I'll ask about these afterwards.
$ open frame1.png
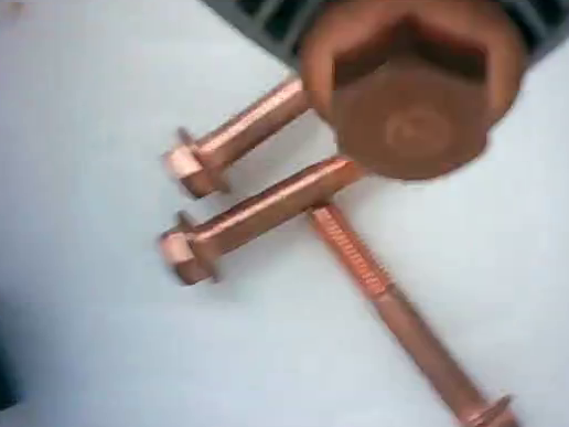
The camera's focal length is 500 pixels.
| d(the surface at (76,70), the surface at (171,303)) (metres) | 0.141 |
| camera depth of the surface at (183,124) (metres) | 0.282 |
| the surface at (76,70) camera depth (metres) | 0.276 |
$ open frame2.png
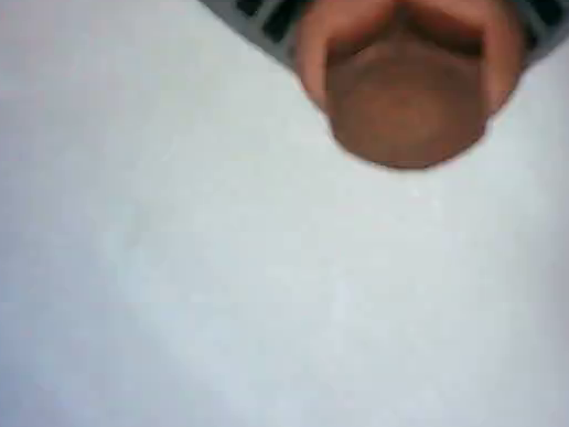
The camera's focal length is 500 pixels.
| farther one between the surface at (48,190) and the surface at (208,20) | surface at (48,190) |
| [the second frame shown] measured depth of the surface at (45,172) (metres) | 0.184 |
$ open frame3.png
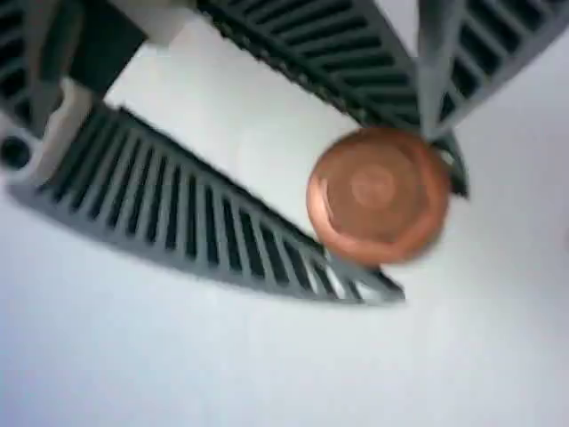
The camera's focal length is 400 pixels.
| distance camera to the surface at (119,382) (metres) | 0.243 |
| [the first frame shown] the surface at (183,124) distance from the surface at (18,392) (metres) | 0.177 |
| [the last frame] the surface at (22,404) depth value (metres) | 0.224 |
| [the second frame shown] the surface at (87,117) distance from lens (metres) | 0.173 |
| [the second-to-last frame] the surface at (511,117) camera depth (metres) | 0.181 |
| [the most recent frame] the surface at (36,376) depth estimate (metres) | 0.231 |
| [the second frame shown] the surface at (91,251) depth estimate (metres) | 0.202 |
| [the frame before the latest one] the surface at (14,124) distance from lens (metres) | 0.174 |
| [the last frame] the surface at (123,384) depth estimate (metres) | 0.244 |
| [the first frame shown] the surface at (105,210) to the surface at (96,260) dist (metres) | 0.029 |
